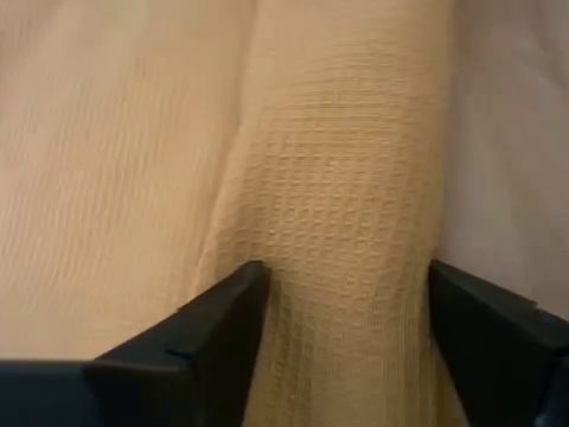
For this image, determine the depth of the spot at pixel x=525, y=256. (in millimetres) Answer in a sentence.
The estimated depth of the spot at pixel x=525, y=256 from the camera is 113 mm.
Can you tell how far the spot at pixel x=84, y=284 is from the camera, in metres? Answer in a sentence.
The spot at pixel x=84, y=284 sits 0.163 m from the camera.
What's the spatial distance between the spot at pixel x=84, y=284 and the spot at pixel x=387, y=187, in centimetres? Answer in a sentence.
Between the spot at pixel x=84, y=284 and the spot at pixel x=387, y=187, the distance is 12.8 cm.
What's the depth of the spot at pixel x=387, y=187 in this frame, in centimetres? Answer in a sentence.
The spot at pixel x=387, y=187 lies at roughly 12.2 cm from the camera.
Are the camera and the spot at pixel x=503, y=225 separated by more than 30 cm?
no
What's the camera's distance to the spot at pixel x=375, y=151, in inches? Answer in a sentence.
In this image, the depth of the spot at pixel x=375, y=151 is roughly 4.9 in.
